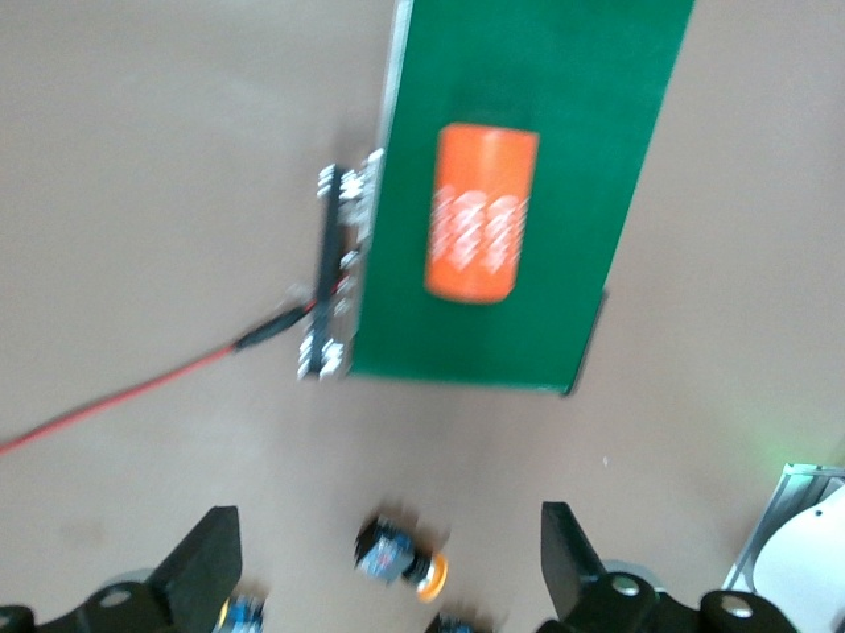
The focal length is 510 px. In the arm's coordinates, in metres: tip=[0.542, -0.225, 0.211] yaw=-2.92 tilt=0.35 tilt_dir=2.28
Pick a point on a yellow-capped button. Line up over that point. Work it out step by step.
Yellow-capped button: pixel (398, 558)
Going straight down, the gripper lands at: (365, 333)
Offset right in the picture ≈ 0.014 m
Offset up in the picture ≈ -0.221 m
Picture right, in the arm's axes = (cos(yaw), sin(yaw)) = (cos(-2.92), sin(-2.92)) = (-0.976, -0.220)
Picture up, in the arm's axes = (-sin(yaw), cos(yaw)) = (0.220, -0.976)
Move = offset right × picture right + offset up × picture up = 0.014 × (-0.976, -0.220) + (-0.221) × (0.220, -0.976) = (-0.062, 0.213) m
Target = tip + move = (0.542, -0.225) + (-0.062, 0.213) = (0.480, -0.012) m
Length of the move = √((-0.062)² + 0.213²) = 0.222 m
Lined up before moving (within 0.02 m)? 0.222 ≥ 0.02, so no
